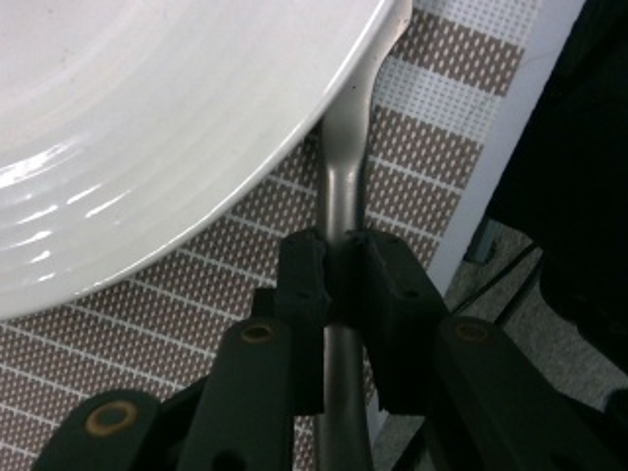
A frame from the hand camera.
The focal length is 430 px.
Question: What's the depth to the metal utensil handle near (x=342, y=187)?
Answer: About 9.0 centimeters.

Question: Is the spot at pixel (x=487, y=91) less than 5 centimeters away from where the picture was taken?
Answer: No.

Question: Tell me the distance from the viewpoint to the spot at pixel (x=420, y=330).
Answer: About 7.4 centimeters.

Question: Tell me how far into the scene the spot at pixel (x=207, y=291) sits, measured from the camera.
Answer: About 11.3 centimeters.

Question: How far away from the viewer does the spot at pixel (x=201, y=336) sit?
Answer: About 11.6 centimeters.

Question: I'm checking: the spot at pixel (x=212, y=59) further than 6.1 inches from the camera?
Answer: No.

